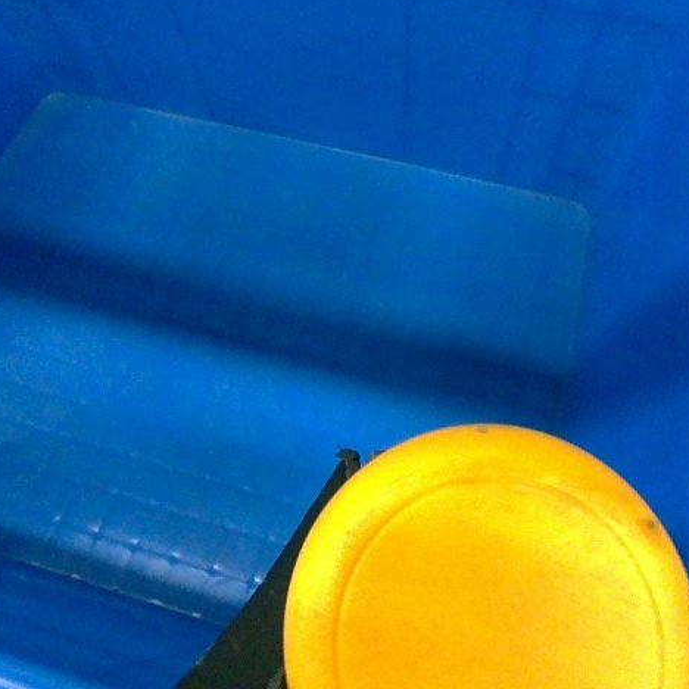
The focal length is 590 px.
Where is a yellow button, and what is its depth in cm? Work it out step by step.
Location: (493, 561)
Edge pixels: (298, 556), (679, 556)
Apparent size = 679 - 298 = 381 px
Physical size ≈ 4.0 cm
Distance = focal length * physical size / apparent size = 590 * 4.0 / 381 = 6.2 cm
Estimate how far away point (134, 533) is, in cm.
30.1
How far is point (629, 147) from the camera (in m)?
0.316
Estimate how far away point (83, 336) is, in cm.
35.0
